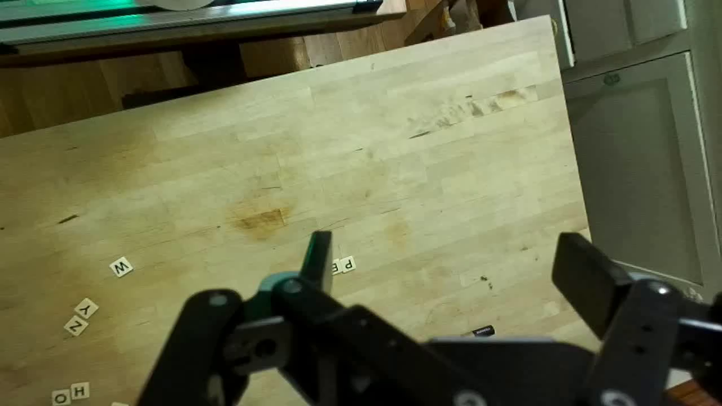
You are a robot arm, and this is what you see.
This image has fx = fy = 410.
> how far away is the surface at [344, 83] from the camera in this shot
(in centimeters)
53.8 cm
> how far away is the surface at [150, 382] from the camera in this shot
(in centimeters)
8.2 cm
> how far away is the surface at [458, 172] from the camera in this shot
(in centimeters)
58.5 cm
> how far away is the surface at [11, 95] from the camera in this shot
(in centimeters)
121.8 cm
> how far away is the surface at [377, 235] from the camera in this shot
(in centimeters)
56.7 cm
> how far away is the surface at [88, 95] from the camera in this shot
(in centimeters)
126.4 cm
